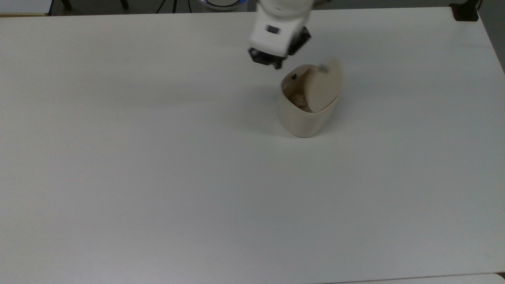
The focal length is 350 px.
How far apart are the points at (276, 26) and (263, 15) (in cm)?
2.6
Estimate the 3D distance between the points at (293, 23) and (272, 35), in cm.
3.8
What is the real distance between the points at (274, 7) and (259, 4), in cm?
4.0
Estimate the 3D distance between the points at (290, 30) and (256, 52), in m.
0.136
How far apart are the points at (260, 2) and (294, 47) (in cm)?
18.2
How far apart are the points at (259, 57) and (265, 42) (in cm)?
12.8
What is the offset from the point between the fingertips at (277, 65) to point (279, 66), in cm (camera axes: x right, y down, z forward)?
0.4, 0.6, -1.5
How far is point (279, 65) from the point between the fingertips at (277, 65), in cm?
1.9
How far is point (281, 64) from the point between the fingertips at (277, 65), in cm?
2.2
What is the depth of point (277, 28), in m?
0.554
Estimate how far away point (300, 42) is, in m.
0.704
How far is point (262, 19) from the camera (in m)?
0.557
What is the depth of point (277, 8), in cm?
53.2
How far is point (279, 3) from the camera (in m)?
0.522
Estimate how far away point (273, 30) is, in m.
0.555
